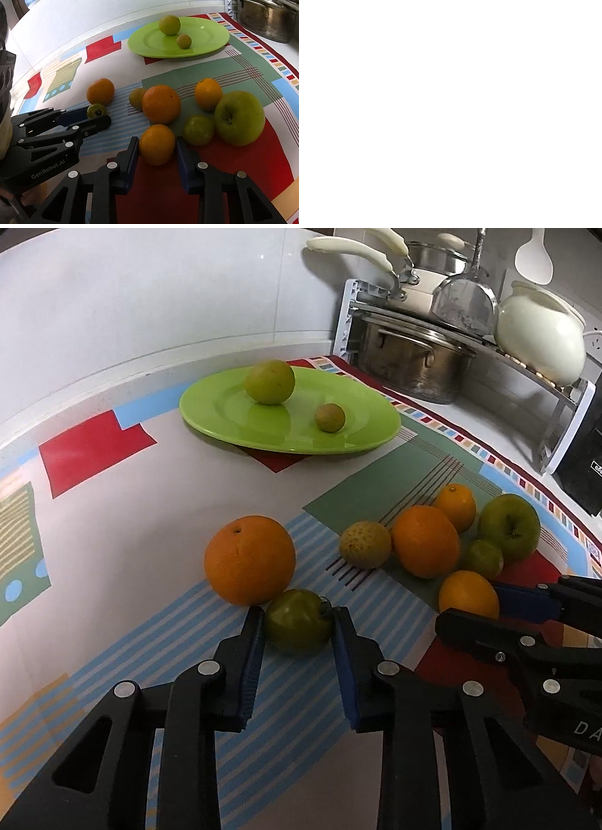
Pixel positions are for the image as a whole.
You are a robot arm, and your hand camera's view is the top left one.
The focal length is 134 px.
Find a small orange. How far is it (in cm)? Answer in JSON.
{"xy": [156, 144], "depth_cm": 10.1}
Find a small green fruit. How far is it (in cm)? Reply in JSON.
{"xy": [184, 41], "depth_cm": 21.3}
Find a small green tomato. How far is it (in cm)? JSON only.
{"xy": [95, 111], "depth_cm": 14.8}
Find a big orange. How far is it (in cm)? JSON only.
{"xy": [100, 91], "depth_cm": 16.2}
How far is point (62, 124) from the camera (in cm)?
13.6
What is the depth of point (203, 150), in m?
0.118
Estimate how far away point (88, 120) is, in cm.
12.9
